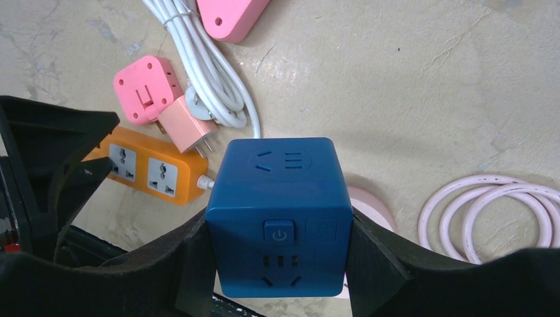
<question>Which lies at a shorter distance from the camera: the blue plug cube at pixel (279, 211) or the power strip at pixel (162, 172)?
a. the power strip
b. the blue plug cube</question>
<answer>b.</answer>
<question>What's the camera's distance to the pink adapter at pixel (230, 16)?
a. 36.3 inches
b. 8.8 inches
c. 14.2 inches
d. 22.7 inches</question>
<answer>b.</answer>
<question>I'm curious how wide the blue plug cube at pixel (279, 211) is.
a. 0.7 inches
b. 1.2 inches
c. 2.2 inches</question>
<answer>c.</answer>
